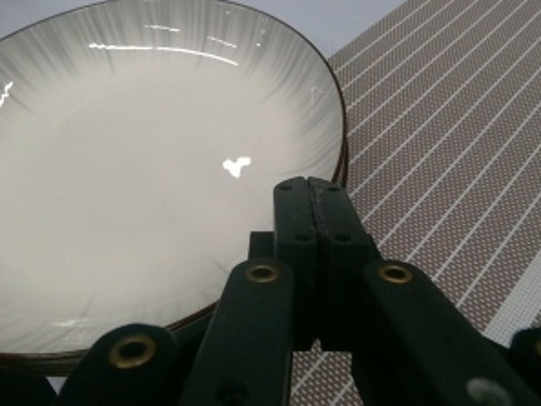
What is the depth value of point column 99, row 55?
22.0 centimetres
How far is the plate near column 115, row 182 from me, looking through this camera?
19.2 centimetres
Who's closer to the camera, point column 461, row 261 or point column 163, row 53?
point column 461, row 261
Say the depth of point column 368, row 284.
6.9 centimetres
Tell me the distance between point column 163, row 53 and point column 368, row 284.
19.9 centimetres
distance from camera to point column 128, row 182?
19.1 centimetres
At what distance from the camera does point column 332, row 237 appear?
7.9 centimetres
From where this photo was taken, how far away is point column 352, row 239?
7.9 centimetres
